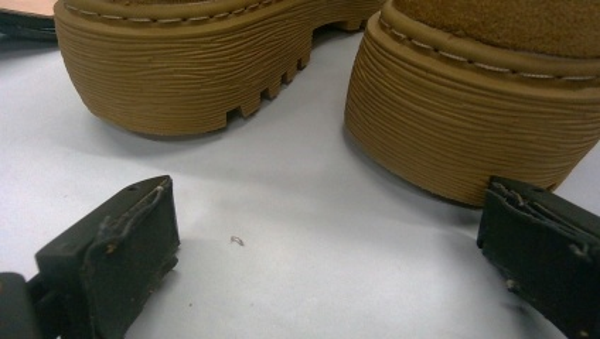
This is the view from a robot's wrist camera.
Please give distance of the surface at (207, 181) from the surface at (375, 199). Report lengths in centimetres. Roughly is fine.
Looks like 6 cm.
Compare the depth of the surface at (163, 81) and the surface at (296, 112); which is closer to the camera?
That's the surface at (163, 81).
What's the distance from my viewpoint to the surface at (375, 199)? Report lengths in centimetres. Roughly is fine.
Close to 11 cm.
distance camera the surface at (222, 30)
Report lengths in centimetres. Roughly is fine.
11 cm from the camera.
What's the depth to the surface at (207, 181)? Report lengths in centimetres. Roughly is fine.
Maybe 12 cm.
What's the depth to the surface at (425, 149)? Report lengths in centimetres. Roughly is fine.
Depth: 10 cm.
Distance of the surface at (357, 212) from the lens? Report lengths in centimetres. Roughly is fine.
It's 11 cm away.
